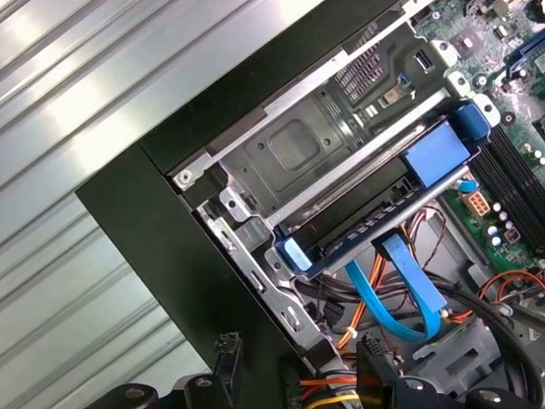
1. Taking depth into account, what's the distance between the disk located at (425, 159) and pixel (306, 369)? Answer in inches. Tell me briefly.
Straight line: 4.4 inches.
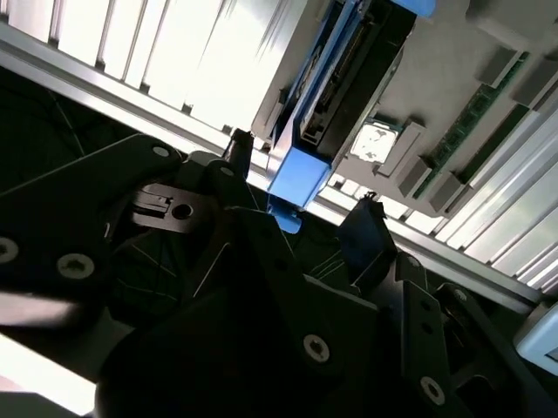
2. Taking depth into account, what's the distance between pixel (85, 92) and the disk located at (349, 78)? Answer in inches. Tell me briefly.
Straight line: 10.1 inches.
